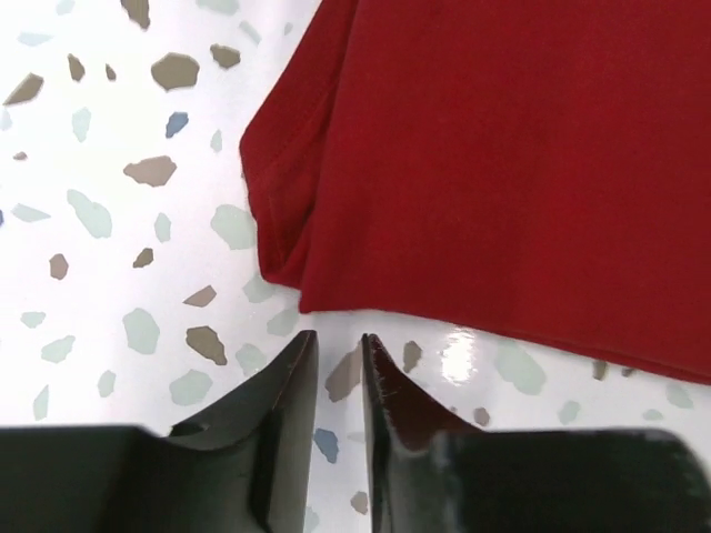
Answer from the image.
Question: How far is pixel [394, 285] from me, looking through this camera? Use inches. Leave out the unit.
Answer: 6.7

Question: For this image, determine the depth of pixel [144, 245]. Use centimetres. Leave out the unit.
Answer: 17.6

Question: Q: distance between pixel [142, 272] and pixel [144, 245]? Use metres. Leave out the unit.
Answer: 0.011

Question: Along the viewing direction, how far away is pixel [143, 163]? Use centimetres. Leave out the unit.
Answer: 17.5

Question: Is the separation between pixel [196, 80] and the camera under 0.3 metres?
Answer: Yes.

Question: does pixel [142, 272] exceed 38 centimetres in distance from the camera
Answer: No.

